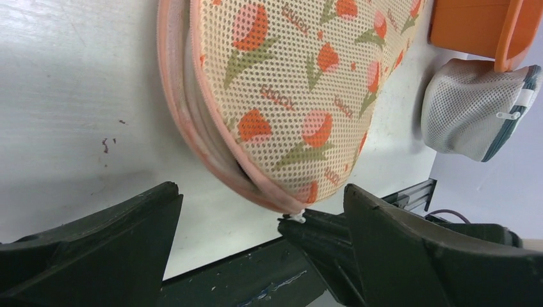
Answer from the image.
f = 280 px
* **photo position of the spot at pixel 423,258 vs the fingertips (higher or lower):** Lower.
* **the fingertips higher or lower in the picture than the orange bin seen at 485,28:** Lower.
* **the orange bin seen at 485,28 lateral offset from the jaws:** Right 29 centimeters.
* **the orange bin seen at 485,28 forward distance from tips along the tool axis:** 28 centimeters.
